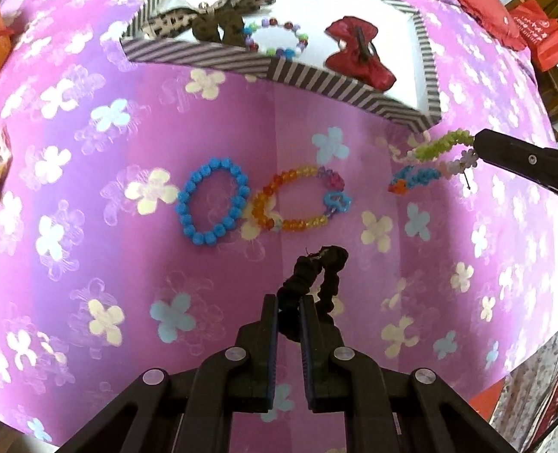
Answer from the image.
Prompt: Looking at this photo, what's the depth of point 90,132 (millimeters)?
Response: Roughly 187 mm from the viewpoint.

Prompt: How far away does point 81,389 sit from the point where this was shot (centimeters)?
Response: Its depth is about 15.8 cm.

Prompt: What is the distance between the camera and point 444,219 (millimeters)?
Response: Roughly 254 mm from the viewpoint.

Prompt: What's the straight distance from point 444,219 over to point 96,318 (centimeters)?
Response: About 35.7 cm, straight-line.

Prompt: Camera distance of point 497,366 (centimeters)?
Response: 26.0 cm, roughly.

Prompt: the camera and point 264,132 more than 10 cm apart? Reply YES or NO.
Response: YES

